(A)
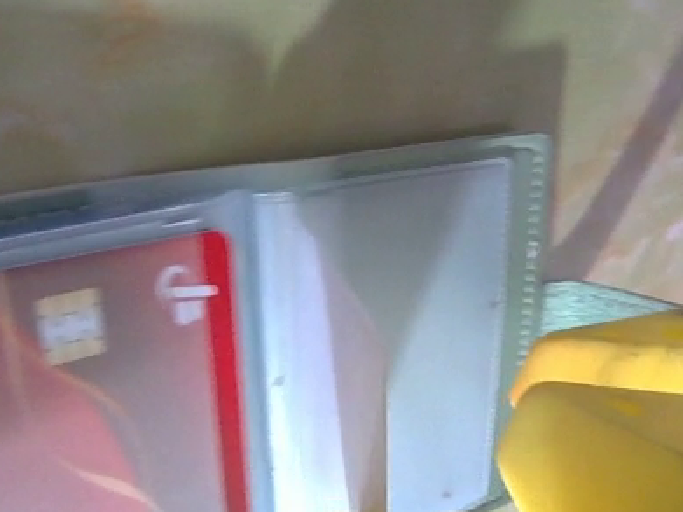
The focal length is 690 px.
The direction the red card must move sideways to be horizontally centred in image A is right.
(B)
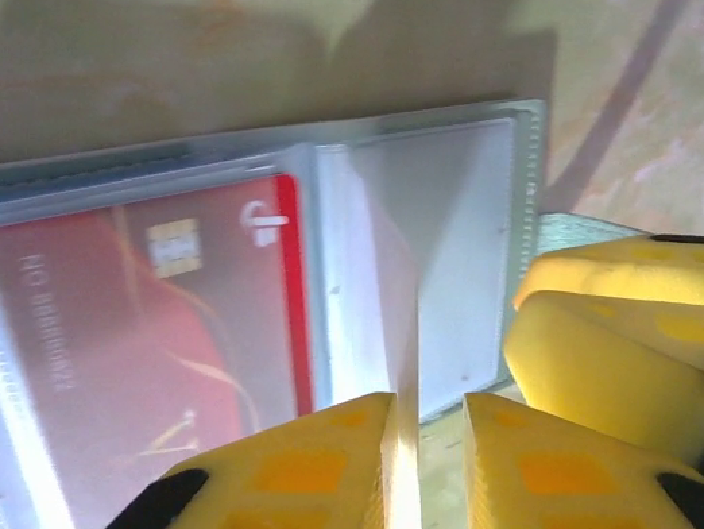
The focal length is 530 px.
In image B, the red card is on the left.
